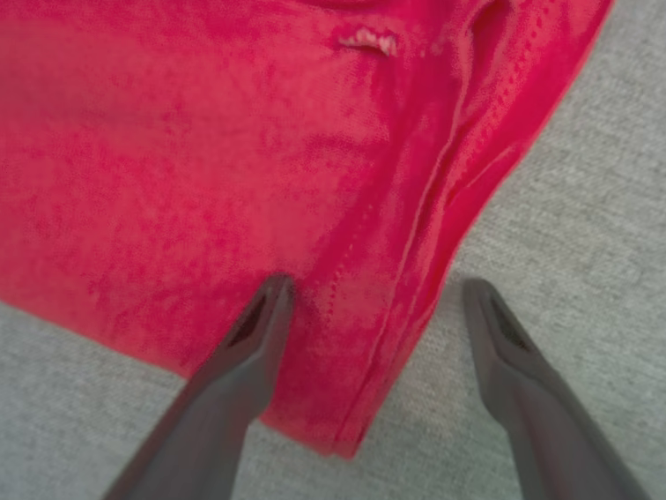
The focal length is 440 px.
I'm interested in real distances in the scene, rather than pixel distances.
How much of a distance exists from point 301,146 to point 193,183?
26mm

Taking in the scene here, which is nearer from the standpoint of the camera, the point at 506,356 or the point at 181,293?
the point at 506,356

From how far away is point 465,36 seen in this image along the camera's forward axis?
0.275ft

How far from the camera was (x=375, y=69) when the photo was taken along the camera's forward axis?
3.55 inches

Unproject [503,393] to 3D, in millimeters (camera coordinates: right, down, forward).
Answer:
(31, 27, 78)

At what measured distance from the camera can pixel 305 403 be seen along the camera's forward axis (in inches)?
4.09

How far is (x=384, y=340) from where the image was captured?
0.318ft

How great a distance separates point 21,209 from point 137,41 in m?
0.049

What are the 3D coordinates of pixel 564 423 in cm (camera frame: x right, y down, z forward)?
(3.7, 2.8, 6.7)

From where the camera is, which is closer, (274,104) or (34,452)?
(274,104)

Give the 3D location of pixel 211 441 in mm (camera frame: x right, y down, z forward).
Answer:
(-19, 30, 68)

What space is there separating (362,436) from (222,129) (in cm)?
7.8

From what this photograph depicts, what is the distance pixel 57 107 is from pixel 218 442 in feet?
0.274

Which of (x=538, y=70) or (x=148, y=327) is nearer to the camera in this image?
(x=538, y=70)

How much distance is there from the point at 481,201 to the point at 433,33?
0.036 metres

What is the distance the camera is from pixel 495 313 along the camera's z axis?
0.290ft

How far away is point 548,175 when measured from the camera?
0.089 m

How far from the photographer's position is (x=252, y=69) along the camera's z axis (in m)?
0.094

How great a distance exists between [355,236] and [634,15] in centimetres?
7.4

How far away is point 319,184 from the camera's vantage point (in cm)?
9.5

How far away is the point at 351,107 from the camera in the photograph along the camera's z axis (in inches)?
3.61
